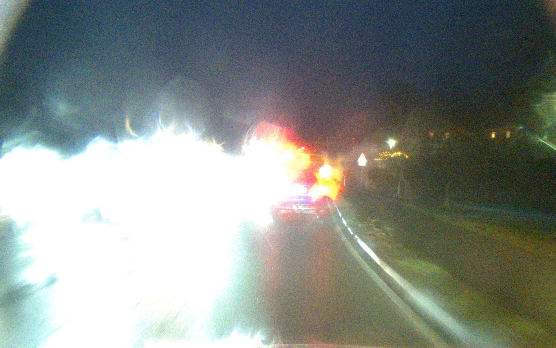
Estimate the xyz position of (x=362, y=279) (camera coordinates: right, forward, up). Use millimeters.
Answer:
(1164, 6843, -1516)

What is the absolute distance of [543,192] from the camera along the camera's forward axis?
108 feet

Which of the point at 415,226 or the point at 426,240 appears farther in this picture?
the point at 415,226

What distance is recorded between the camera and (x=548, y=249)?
29.2 feet

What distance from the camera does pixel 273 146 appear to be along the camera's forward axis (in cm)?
1377

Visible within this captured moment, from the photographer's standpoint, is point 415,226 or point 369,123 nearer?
point 415,226

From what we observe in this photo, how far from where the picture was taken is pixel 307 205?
1381 centimetres

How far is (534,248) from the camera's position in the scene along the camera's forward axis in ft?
30.3

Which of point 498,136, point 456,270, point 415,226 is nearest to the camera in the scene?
point 456,270

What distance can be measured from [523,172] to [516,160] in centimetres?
108

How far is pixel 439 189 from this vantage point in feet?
149

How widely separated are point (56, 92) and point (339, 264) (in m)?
20.1

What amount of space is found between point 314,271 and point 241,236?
3.98 meters

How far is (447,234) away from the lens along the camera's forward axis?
438 inches

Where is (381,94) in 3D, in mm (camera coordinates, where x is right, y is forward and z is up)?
(8833, 41754, 6465)

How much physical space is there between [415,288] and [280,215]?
7822mm

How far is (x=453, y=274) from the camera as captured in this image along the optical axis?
650 cm

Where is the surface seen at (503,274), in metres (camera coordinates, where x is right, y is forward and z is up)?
(3.16, 6.68, -1.41)

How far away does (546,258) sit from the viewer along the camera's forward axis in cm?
822

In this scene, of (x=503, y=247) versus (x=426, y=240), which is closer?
(x=503, y=247)

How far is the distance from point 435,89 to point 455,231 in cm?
1273

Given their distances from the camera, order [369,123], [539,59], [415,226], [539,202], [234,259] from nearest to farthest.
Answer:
[234,259] → [539,59] → [415,226] → [539,202] → [369,123]

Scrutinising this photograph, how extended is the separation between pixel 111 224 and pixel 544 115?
1208cm
